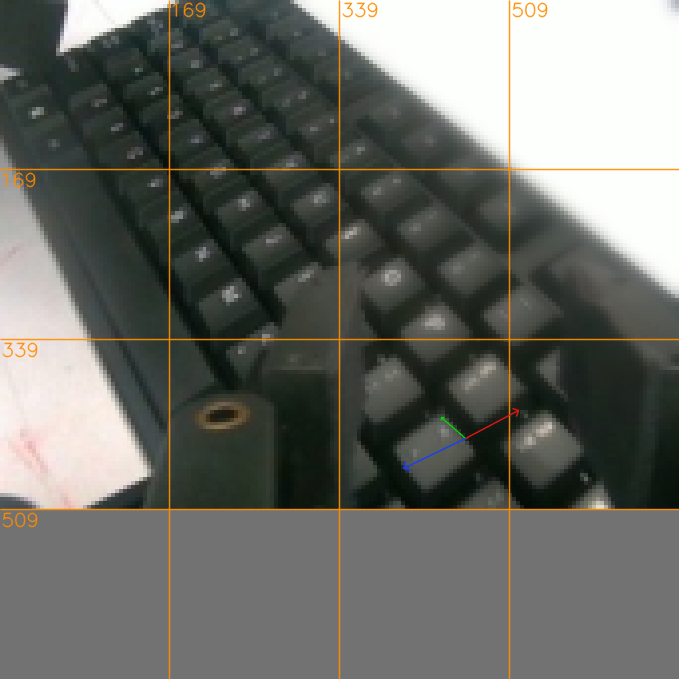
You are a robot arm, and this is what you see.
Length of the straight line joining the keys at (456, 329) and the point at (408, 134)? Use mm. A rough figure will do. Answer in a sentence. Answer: Measured point to point, the keys at (456, 329) and the point at (408, 134) are 79 mm apart.
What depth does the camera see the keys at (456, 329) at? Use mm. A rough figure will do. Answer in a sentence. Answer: The distance from the camera to the keys at (456, 329) is 149 mm.
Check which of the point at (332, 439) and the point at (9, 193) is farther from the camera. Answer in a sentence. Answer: In this photo, of the point at (332, 439) and the point at (9, 193), the more distant one is the point at (9, 193).
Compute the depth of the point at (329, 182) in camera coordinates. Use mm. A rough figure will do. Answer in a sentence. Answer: From the lens, the point at (329, 182) is about 199 mm away.
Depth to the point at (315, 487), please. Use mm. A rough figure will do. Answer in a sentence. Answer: From the look of it, the point at (315, 487) is 75 mm from the camera.
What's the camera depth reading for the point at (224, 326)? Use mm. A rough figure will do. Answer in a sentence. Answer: The z-distance from the camera to the point at (224, 326) is 164 mm.
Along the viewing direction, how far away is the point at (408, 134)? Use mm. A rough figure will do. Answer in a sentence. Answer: The camera is separated from the point at (408, 134) by 203 mm.
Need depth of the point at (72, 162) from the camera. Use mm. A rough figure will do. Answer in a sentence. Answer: The estimated depth of the point at (72, 162) from the camera is 223 mm.
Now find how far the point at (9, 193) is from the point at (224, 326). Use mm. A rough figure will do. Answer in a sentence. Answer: The point at (224, 326) and the point at (9, 193) are 131 mm apart.
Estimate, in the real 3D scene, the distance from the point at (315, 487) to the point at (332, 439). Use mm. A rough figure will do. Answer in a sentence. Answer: The real-world distance between the point at (315, 487) and the point at (332, 439) is approximately 7 mm.
